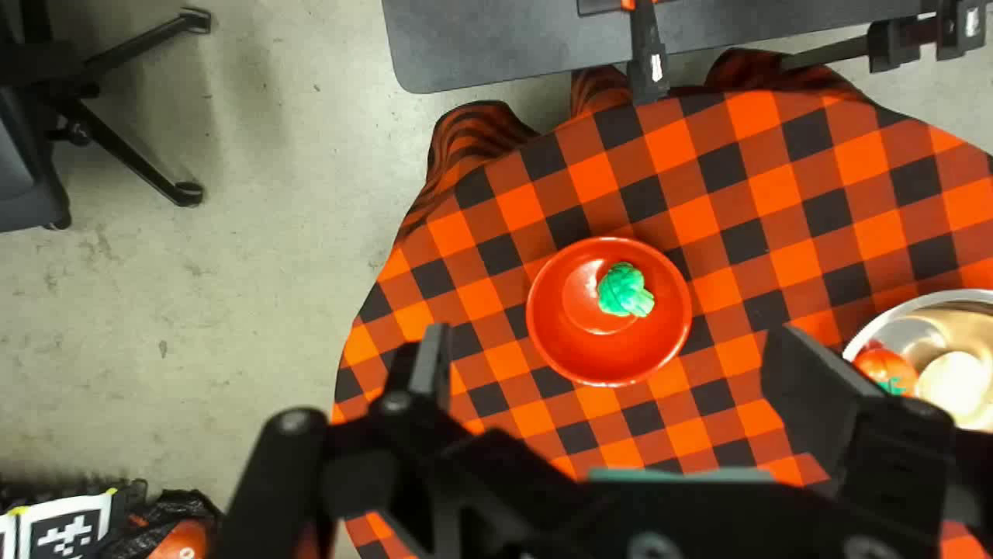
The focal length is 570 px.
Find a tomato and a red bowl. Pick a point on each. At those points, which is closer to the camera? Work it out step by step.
Tomato: at (883, 367), depth ≈ 57.4 cm
Red bowl: at (598, 360), depth ≈ 63.6 cm
Comparison: 57.4 < 63.6
Answer: tomato
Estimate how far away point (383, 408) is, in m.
0.114
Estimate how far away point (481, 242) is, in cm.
65.1
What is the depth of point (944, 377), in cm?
57.6
